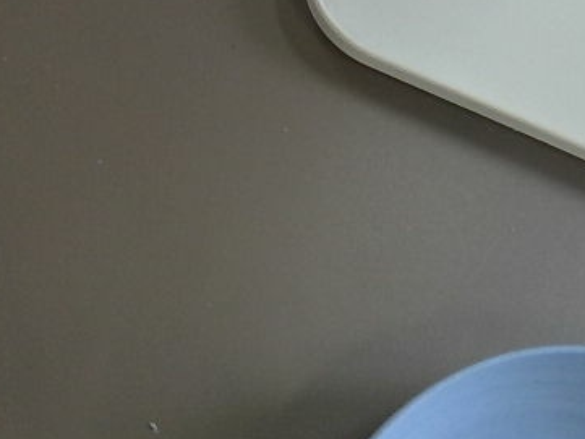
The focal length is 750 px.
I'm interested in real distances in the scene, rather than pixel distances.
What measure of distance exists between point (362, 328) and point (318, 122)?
0.080 m

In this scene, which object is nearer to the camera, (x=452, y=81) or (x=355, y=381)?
(x=355, y=381)

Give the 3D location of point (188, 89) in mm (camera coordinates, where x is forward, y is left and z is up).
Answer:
(276, 37, 47)

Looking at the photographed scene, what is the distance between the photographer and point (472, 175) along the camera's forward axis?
0.302 m

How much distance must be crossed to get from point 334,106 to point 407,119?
31 mm

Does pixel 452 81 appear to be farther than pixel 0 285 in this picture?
Yes

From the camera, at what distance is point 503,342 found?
27.9 cm

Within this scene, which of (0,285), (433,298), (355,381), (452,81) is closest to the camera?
(0,285)

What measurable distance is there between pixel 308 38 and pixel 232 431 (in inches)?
6.13

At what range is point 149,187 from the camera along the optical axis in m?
0.257

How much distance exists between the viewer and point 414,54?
0.314 metres

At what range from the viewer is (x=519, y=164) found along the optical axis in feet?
1.024

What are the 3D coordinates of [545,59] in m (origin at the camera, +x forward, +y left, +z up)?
(0.337, -0.111, 0.070)

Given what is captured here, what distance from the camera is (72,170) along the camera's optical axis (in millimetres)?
251

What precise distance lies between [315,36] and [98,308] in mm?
139

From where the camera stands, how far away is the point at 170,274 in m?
0.248

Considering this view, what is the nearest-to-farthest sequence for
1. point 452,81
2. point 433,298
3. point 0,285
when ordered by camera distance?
point 0,285
point 433,298
point 452,81

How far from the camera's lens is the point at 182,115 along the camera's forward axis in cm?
27.1

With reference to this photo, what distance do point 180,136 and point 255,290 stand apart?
0.200 ft

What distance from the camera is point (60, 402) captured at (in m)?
0.223

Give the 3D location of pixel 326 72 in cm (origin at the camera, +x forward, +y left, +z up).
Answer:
(29.8, -1.3, 5.7)

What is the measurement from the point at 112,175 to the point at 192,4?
0.079 meters

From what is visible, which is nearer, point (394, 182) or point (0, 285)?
point (0, 285)
